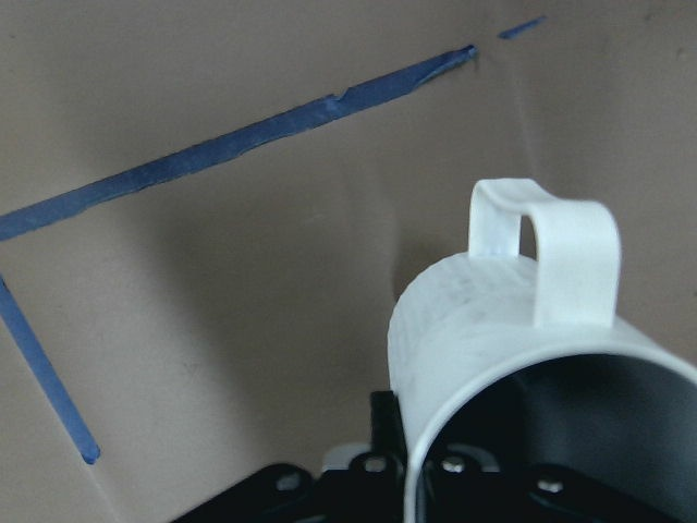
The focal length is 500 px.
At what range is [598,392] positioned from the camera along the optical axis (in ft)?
0.582

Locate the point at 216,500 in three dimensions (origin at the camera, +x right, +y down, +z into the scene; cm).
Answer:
(-2.7, 4.8, 10.2)

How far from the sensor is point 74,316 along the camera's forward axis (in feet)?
0.726

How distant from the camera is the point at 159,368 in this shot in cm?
22.9

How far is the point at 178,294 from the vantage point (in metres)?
0.220

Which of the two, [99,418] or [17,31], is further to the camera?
[99,418]

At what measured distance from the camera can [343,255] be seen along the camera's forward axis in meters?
0.217

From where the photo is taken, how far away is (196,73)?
0.643 ft

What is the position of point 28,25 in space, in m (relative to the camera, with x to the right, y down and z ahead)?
(-0.122, -0.090, 0.190)

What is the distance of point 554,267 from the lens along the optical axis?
124 mm

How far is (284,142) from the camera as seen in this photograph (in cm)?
20.4

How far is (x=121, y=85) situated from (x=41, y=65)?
3.1 centimetres

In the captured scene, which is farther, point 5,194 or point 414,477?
point 5,194

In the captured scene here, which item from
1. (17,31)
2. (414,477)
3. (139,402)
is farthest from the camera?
(139,402)

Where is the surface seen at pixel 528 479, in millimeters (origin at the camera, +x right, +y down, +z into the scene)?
(38, 46, 107)

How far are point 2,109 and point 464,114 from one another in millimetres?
182

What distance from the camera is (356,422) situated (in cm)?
24.0

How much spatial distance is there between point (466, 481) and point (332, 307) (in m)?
0.124

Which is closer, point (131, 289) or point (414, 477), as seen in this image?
point (414, 477)

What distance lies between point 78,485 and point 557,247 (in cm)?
24.7

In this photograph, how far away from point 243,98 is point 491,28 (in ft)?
0.329

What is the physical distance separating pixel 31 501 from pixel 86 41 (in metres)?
0.217

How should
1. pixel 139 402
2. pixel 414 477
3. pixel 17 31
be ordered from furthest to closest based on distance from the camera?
1. pixel 139 402
2. pixel 17 31
3. pixel 414 477
